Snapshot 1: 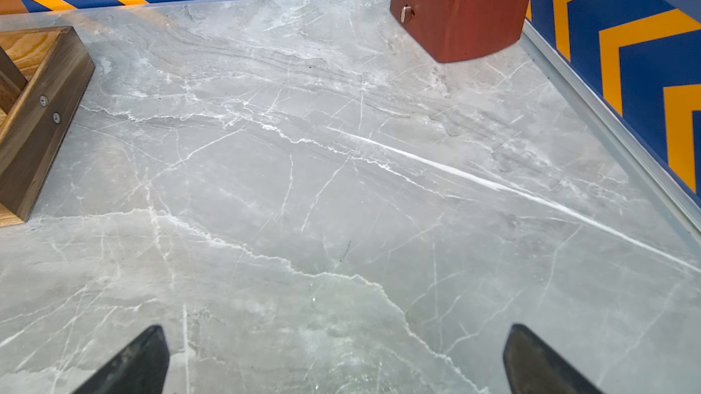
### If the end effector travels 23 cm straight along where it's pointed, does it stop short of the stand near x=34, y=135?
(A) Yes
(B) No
B

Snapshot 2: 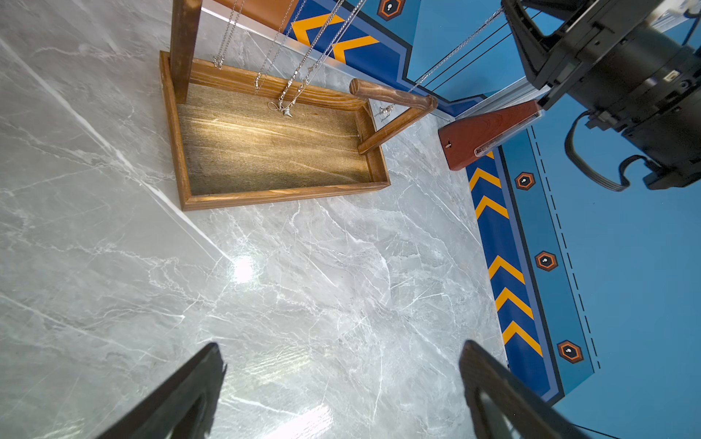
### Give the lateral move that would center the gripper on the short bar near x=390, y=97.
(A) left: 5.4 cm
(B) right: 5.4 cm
B

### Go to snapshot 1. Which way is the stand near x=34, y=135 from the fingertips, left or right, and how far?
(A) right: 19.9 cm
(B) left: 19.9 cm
B

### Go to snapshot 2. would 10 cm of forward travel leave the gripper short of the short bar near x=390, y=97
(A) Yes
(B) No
A

